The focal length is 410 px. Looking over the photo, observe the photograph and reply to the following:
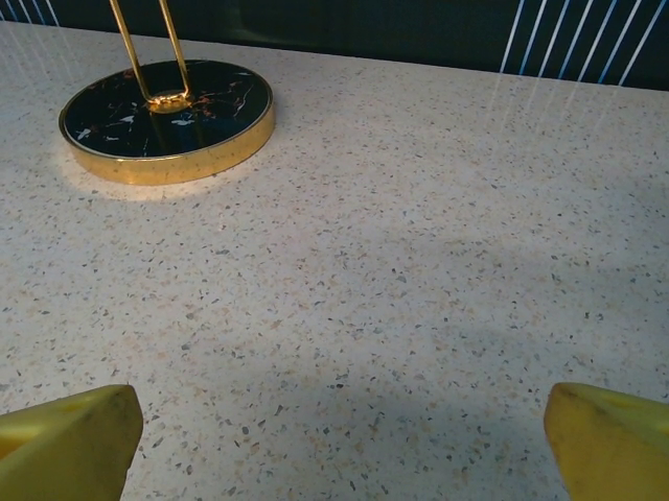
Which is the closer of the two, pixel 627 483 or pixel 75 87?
pixel 627 483

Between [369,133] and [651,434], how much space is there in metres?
0.28

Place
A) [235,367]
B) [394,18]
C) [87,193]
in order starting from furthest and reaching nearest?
1. [394,18]
2. [87,193]
3. [235,367]

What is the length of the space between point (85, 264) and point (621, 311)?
0.29 metres

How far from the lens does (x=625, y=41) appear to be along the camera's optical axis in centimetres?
36.5

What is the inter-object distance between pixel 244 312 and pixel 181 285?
0.04 m

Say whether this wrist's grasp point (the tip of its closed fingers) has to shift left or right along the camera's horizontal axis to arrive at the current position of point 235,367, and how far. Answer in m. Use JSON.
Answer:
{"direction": "left", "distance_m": 0.047}

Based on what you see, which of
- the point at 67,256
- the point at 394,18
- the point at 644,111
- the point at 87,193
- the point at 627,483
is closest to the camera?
the point at 627,483

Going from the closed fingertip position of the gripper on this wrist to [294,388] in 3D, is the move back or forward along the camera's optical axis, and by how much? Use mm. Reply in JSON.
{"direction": "forward", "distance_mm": 86}

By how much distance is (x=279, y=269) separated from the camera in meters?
0.23

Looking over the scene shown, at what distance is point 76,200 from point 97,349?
120mm

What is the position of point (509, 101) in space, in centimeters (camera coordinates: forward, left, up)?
(35.8, -15.3, 13.5)

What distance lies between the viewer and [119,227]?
247 millimetres

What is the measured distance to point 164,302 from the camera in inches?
8.23

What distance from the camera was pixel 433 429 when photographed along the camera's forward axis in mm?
167

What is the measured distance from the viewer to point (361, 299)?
21.2 cm

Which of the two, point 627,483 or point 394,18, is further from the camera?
point 394,18

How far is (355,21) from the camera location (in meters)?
0.41

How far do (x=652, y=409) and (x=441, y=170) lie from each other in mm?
231

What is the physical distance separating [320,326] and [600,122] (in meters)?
0.30

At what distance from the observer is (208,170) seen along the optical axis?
278 millimetres

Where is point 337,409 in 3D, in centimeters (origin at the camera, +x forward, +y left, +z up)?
(17.3, 0.0, -6.6)

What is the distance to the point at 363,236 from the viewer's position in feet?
0.80

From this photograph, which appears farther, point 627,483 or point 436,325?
point 436,325

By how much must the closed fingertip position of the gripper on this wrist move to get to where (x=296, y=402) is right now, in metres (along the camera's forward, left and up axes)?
(0.082, 0.018, -0.029)

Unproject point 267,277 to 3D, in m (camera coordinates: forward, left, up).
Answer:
(0.221, 0.037, -0.012)

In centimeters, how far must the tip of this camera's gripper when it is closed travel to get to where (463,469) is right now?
9.4
